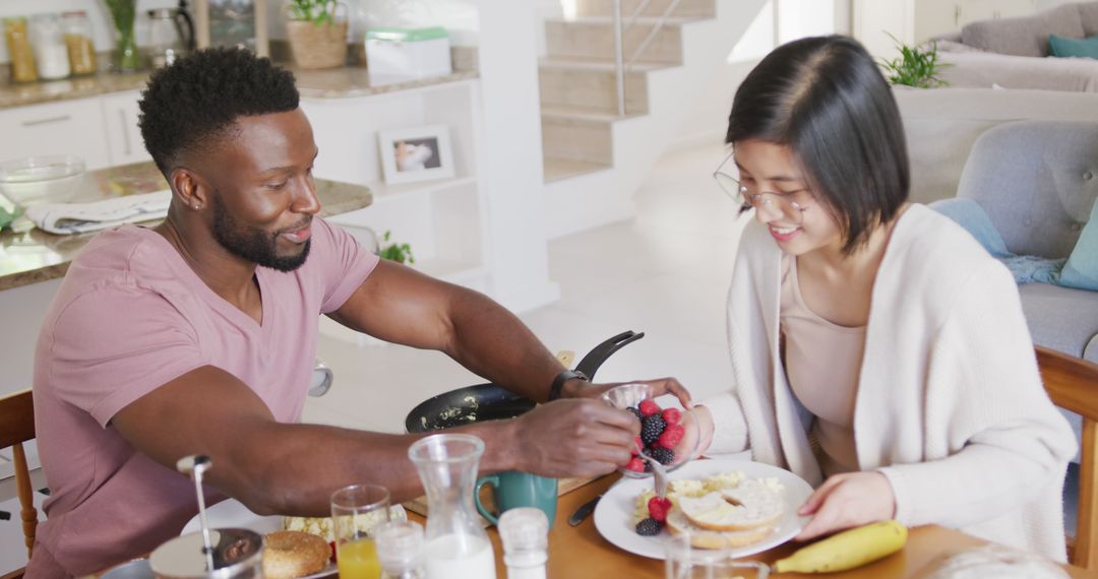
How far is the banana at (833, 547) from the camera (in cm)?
122.8
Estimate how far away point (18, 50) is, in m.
4.641
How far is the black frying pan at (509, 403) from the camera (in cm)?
161.6
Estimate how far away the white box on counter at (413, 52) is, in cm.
443.0
